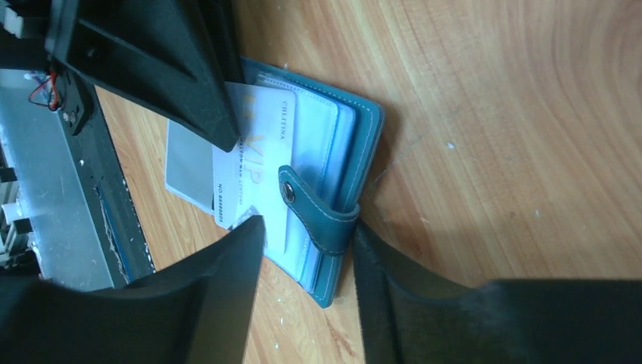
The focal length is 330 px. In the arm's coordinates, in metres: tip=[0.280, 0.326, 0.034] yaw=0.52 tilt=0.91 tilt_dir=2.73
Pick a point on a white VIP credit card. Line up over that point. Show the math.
White VIP credit card: at (246, 167)
Going straight down, the gripper lands at: (305, 222)
Error right in the image: about -0.042 m
Error up in the image: about 0.021 m
Image right, in the arm's axes = (cos(yaw), sin(yaw)) = (cos(0.52), sin(0.52)) = (0.868, 0.497)
Image up, in the arm's axes = (-sin(yaw), cos(yaw)) = (-0.497, 0.868)
Move = error right * image right + error up * image up = -0.042 * (0.868, 0.497) + 0.021 * (-0.497, 0.868) = (-0.047, -0.003) m
Goal = tip + move = (0.280, 0.326) + (-0.047, -0.003) = (0.233, 0.323) m
Distance to move = sqrt((-0.047)^2 + (-0.003)^2) = 0.047 m
Already lined up (within 0.02 m)? 0.047 >= 0.02, so no
